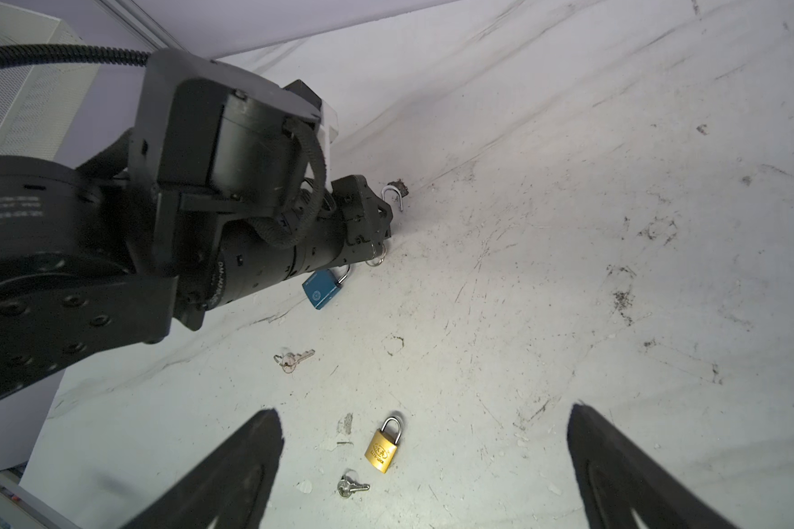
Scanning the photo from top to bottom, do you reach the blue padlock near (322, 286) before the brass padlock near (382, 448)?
Yes.

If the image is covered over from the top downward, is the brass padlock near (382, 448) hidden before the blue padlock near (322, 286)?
No.

